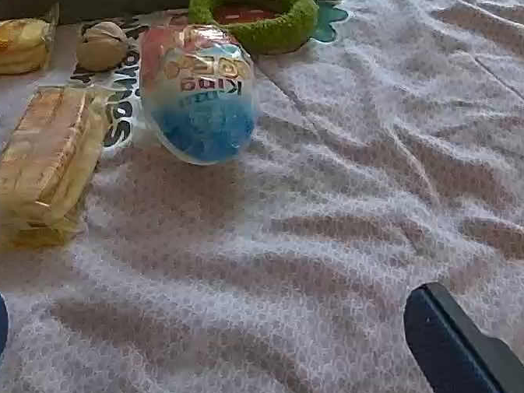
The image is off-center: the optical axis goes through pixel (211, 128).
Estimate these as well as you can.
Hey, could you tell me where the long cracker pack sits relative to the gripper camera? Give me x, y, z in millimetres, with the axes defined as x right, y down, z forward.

(-70, 5, 202)

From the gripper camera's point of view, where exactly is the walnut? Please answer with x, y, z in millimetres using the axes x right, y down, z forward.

(-66, -64, 288)

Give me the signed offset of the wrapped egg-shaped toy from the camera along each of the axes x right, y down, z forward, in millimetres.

(-2, -23, 195)

